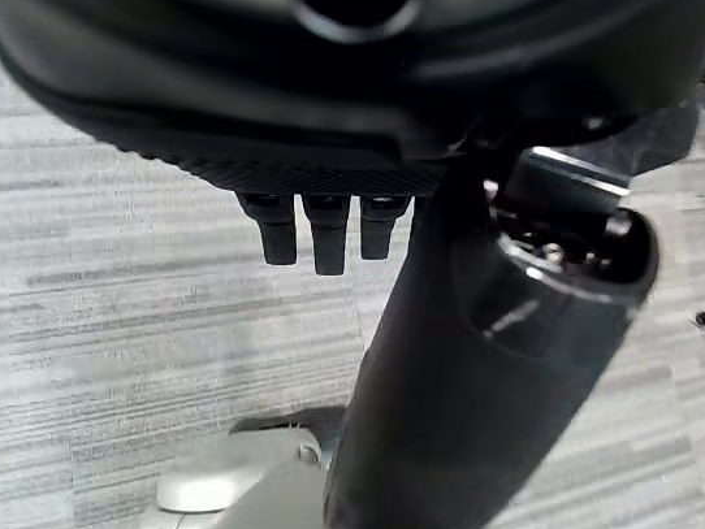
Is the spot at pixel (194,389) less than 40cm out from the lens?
No
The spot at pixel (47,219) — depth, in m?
0.533m
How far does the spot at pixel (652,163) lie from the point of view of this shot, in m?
0.061m
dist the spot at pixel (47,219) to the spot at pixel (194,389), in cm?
29.8cm
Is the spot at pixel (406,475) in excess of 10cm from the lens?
No
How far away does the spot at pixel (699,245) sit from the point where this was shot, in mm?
751mm
